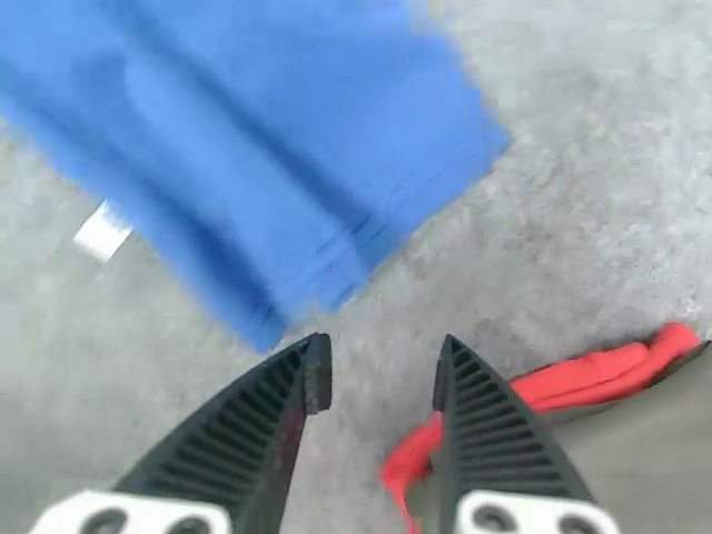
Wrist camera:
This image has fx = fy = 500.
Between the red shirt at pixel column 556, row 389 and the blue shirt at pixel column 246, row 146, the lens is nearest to the blue shirt.
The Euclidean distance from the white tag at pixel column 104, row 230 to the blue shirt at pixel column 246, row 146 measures 0.064 meters.
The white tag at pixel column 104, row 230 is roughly 0.019 meters across.
